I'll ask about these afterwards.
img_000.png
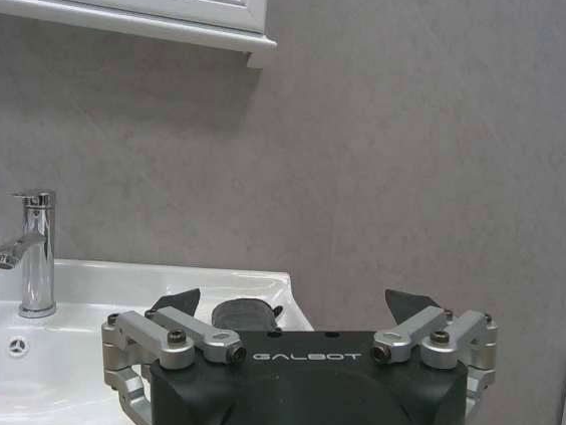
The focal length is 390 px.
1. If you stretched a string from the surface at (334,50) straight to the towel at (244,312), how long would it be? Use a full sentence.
In the real scene, the surface at (334,50) and the towel at (244,312) are separated by 19.2in, point to point.
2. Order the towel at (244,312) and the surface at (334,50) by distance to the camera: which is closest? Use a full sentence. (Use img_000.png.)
Of the two, the towel at (244,312) and the surface at (334,50), the one nearest the camera is the towel at (244,312).
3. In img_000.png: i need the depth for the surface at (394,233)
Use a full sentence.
The camera's distance to the surface at (394,233) comes out to 30.6in.
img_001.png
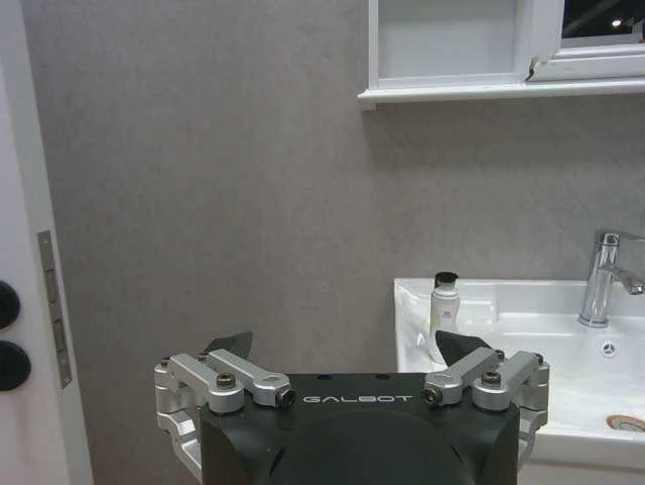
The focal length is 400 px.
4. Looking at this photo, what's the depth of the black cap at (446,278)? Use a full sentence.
Measured from the camera, the black cap at (446,278) is 24.5in away.
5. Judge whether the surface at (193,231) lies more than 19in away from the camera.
Yes.
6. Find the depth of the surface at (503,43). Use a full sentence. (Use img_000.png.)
The z-distance from the camera to the surface at (503,43) is 30.6in.
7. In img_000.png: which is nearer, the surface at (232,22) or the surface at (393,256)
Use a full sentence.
For the surface at (232,22) versus the surface at (393,256), closer to the camera is the surface at (232,22).
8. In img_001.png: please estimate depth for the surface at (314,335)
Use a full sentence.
The distance between the lens and the surface at (314,335) is 37.0in.
